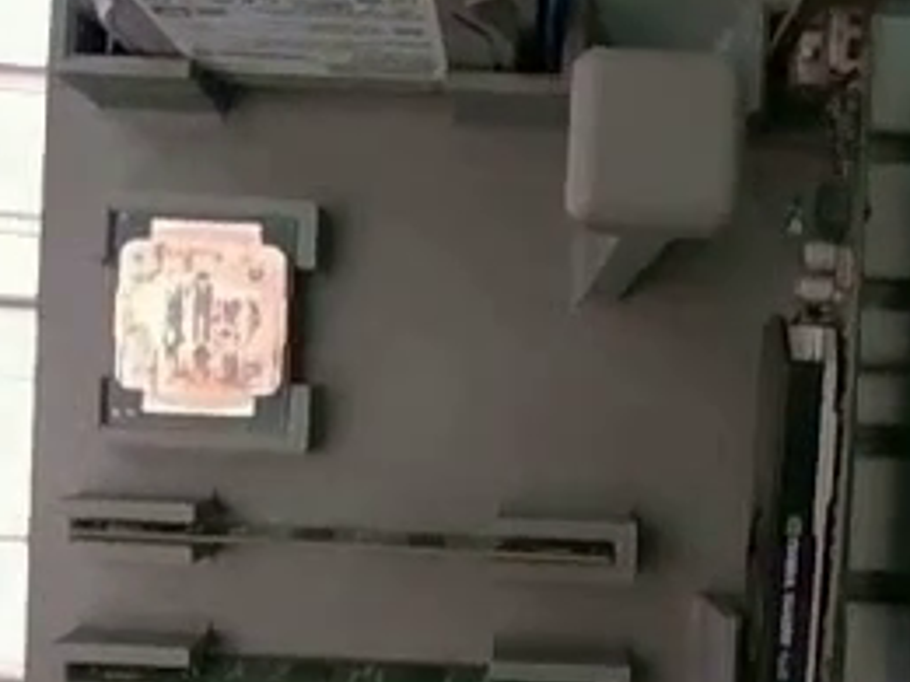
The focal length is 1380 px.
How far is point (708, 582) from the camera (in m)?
0.36
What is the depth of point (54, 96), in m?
0.36
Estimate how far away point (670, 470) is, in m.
0.36
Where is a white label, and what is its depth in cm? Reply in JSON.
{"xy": [250, 29], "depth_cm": 29.8}
